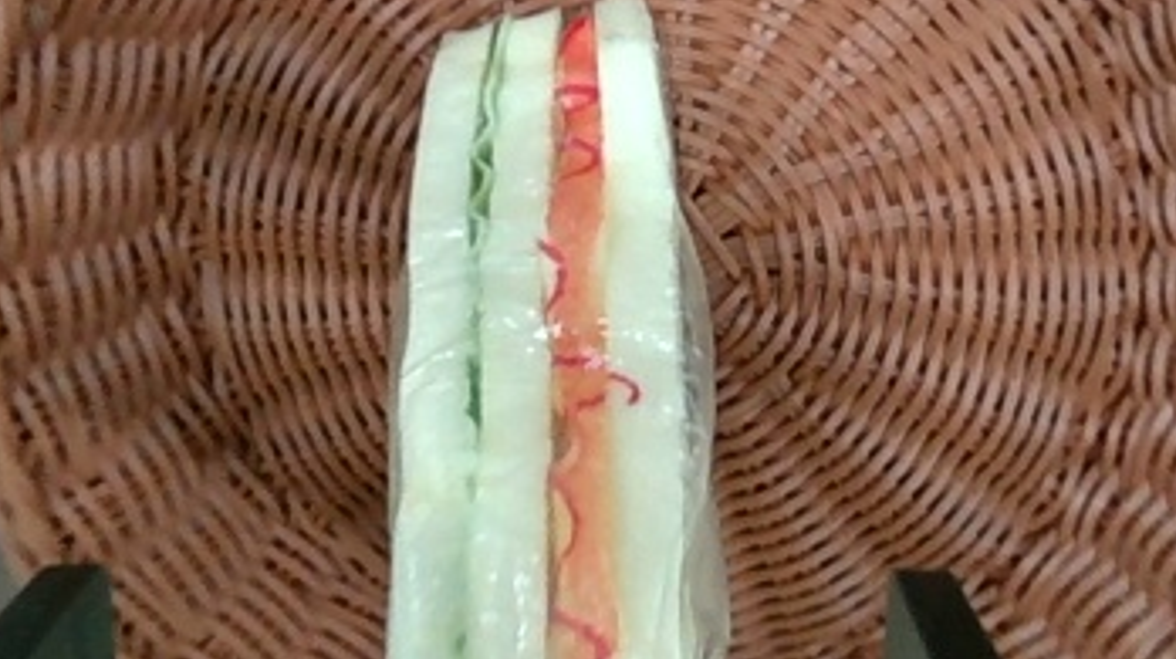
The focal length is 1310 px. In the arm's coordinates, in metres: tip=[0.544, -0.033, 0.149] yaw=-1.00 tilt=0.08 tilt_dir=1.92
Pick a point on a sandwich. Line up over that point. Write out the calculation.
Sandwich: pixel (549, 420)
Spot straight below the gripper: (556, 440)
Offset right in the picture ≈ -0.002 m
Offset up in the picture ≈ 0.002 m
Picture right, in the arm's axes = (cos(yaw), sin(yaw)) = (cos(-1.00), sin(-1.00)) = (0.540, -0.841)
Picture up, in the arm's axes = (-sin(yaw), cos(yaw)) = (0.841, 0.540)
Move = offset right * picture right + offset up * picture up = -0.002 * (0.540, -0.841) + 0.002 * (0.841, 0.540) = (0.001, 0.003) m
Target = tip + move = (0.544, -0.033) + (0.001, 0.003) = (0.545, -0.030) m
Distance to move = sqrt(0.001^2 + 0.003^2) = 0.003 m
Lined up to begin with (within 0.02 m)? 0.003 < 0.02, so yes
